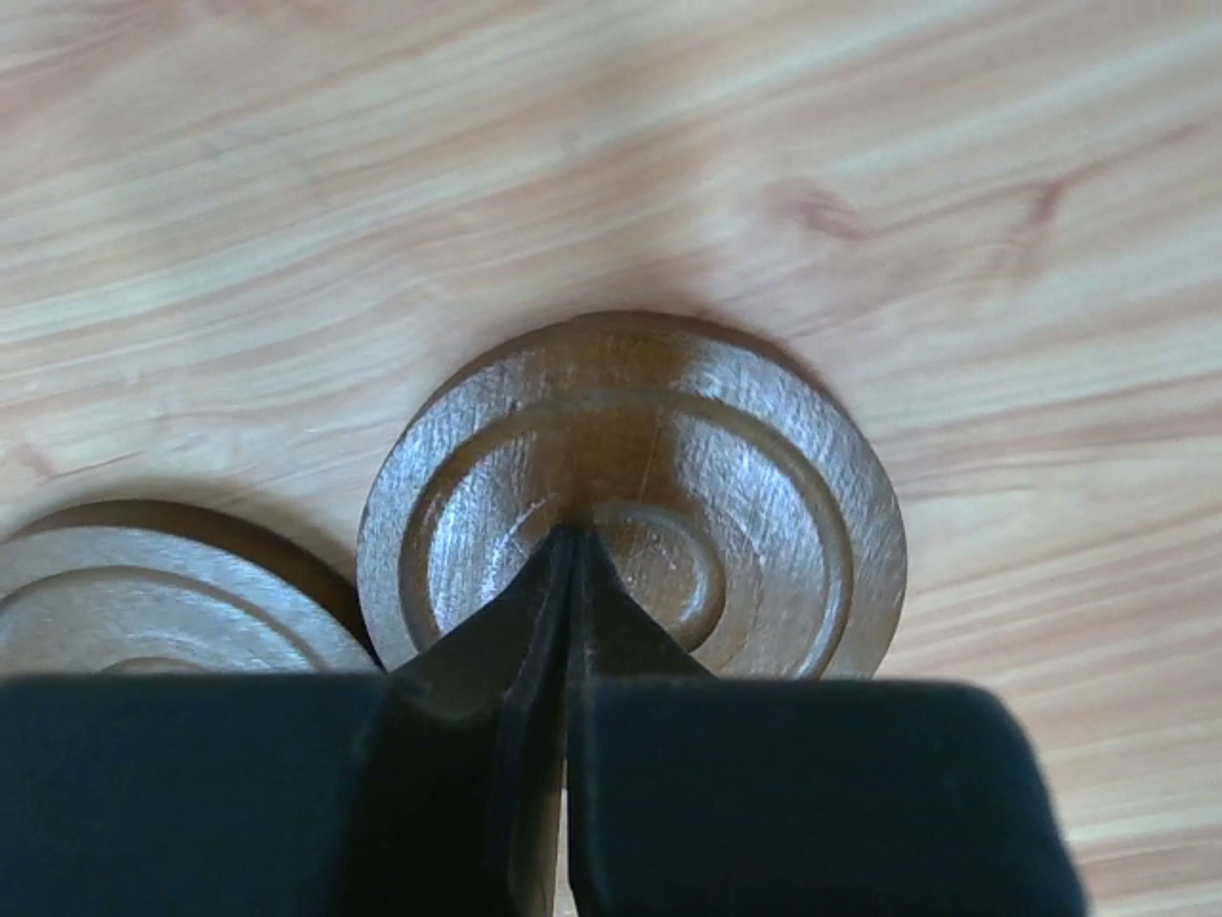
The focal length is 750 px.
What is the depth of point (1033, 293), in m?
0.133
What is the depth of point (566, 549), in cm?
13.3
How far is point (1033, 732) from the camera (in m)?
0.174
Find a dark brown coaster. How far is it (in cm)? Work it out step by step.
Position in the image: (739, 501)
Edges: (375, 486), (894, 500)
Apparent span = √((894 - 375)² + (500 - 486)²) = 519 px
Physical span ≈ 10.1 cm
Depth = focal length · physical span / apparent span = 750 · 10.1 / 519 = 14.6 cm
